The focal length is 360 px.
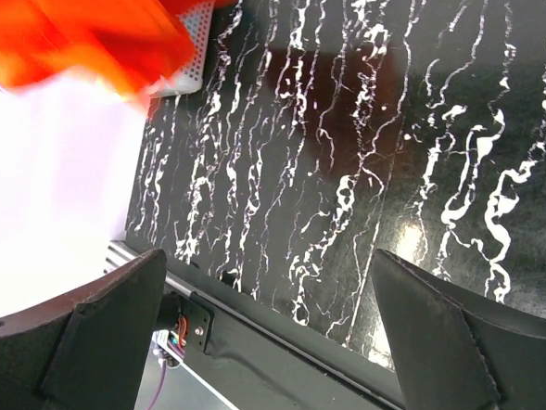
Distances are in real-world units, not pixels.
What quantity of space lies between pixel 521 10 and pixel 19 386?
460 mm

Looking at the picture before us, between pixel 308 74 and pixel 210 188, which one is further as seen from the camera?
pixel 210 188

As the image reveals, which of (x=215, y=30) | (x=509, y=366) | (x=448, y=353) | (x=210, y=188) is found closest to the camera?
(x=509, y=366)

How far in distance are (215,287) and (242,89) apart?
12.99 inches

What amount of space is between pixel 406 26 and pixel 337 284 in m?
0.32

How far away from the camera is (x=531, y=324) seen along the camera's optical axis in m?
0.07

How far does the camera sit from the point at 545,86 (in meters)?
0.33

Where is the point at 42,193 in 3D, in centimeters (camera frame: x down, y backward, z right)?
(-2.4, -73.4, -47.2)

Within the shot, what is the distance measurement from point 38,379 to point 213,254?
545 millimetres

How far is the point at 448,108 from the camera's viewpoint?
385 mm

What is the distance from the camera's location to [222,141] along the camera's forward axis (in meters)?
0.62

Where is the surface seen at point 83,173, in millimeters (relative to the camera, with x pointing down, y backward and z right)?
(-68, -784, -411)

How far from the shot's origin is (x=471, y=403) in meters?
0.08

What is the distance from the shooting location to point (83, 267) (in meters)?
0.83

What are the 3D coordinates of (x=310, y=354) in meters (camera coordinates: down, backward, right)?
(0.194, -0.466, 0.048)

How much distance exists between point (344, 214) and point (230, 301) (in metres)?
0.24

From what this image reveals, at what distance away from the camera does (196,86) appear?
2.201 feet

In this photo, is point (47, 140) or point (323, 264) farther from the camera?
point (47, 140)

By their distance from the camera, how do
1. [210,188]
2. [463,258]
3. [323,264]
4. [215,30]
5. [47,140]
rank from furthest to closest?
[47,140] > [215,30] > [210,188] > [323,264] > [463,258]

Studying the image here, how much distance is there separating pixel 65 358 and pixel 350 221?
395mm

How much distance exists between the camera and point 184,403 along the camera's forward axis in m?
0.62

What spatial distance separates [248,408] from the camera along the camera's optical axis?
516 millimetres

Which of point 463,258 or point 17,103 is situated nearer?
point 463,258
